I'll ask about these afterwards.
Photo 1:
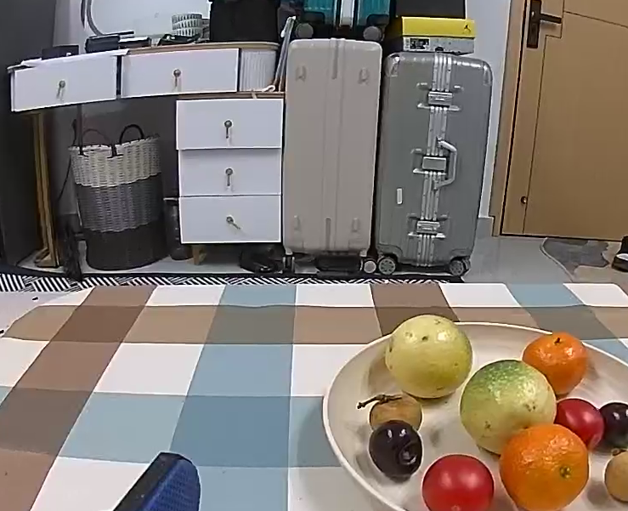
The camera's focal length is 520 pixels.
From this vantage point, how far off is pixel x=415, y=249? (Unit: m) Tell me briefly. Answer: Estimated at 2.15 m.
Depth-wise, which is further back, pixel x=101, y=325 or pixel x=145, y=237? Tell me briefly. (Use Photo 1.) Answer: Pixel x=145, y=237 is further.
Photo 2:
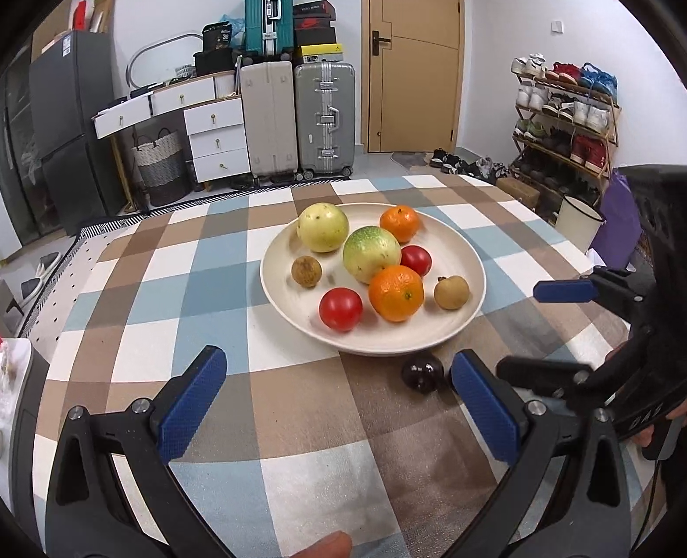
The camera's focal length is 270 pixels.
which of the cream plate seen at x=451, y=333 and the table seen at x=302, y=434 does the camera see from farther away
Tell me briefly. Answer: The cream plate, I'd say.
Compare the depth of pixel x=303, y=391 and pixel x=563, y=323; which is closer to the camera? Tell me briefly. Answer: That's pixel x=303, y=391.
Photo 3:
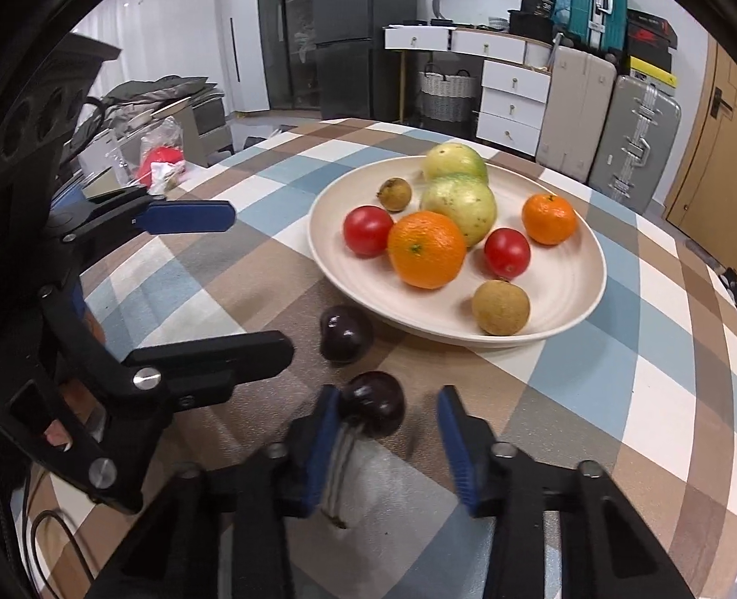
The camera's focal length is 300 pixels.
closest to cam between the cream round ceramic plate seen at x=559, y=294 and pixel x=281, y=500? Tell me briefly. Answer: Looks like pixel x=281, y=500.
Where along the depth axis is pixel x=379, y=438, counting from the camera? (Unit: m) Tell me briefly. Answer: 0.12 m, roughly.
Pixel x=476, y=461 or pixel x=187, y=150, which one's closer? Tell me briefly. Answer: The nearer one is pixel x=476, y=461.
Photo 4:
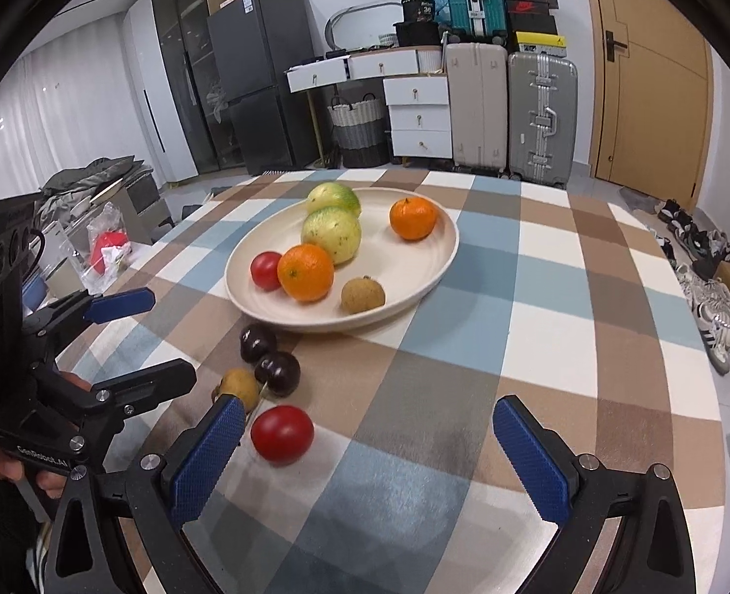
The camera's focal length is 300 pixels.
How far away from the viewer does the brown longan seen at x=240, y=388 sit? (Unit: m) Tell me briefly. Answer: Looks like 0.16 m.
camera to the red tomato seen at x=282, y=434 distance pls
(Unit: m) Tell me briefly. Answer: Around 0.13 m.
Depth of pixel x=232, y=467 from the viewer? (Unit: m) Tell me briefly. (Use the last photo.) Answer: I'd estimate 0.15 m.
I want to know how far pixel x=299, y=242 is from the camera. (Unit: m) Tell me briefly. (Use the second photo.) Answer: 0.28 m or so.
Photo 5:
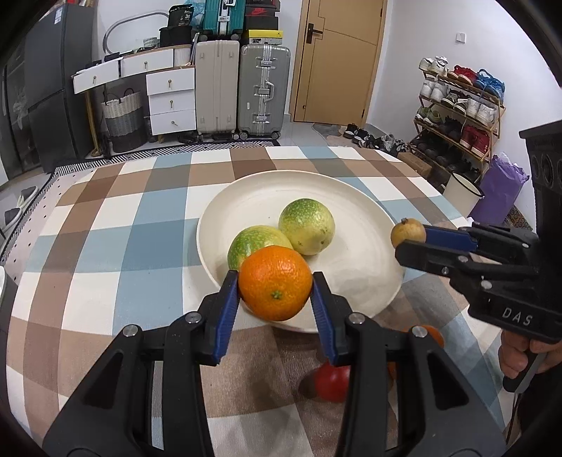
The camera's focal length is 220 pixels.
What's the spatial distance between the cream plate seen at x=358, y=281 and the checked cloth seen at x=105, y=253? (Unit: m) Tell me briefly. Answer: My estimate is 0.26 m.
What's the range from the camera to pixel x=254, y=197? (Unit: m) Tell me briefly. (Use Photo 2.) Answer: The depth is 0.39 m.
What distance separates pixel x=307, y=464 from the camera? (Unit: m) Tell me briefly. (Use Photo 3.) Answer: Approximately 0.07 m.
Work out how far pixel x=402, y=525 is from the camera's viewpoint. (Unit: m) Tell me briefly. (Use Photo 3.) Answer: Its depth is about 0.10 m.
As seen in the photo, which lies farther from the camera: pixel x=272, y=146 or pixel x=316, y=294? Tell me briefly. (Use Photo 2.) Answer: Pixel x=272, y=146 is the more distant one.
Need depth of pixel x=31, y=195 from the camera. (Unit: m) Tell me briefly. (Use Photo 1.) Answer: Roughly 2.18 m.
